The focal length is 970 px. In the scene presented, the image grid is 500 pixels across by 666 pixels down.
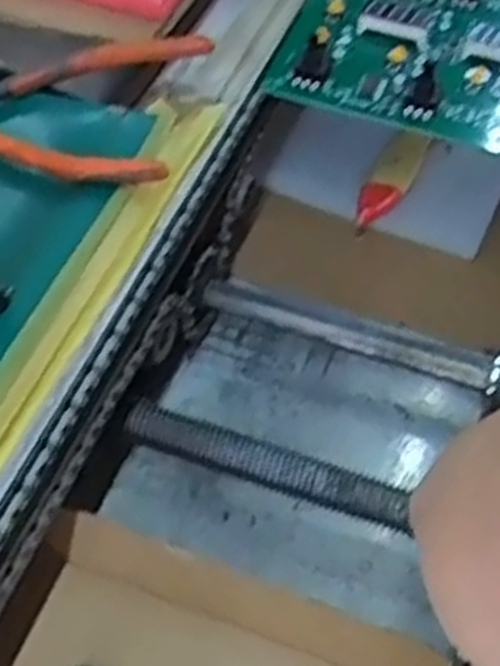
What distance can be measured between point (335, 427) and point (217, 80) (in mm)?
189

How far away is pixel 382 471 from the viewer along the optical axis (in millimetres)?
496

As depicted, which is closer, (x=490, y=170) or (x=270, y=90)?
(x=270, y=90)

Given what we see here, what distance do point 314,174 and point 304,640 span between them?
28.6cm

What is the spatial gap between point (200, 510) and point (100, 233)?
0.475 feet

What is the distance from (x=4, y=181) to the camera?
0.457m

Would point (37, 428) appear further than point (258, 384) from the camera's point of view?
No

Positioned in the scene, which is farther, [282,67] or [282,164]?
[282,164]

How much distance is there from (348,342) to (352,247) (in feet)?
0.368

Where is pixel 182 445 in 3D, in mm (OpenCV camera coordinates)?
(-31, 52, 457)

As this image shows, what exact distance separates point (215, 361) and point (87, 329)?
0.136 meters

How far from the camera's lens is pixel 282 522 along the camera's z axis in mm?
472

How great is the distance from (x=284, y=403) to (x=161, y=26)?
0.208 metres

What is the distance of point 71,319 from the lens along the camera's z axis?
400mm

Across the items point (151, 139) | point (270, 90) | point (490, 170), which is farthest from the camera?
point (490, 170)

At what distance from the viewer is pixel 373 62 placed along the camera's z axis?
0.525m

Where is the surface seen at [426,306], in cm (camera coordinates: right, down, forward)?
(10.8, -1.6, 59.5)

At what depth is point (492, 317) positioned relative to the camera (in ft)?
1.910

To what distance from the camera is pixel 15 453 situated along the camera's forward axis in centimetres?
36.9

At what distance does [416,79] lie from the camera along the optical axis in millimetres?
502

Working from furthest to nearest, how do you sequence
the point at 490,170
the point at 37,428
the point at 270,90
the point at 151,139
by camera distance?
1. the point at 490,170
2. the point at 270,90
3. the point at 151,139
4. the point at 37,428

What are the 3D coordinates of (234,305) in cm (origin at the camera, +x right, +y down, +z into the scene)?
(-0.8, -1.5, 51.2)

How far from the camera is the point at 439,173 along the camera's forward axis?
57.9 cm
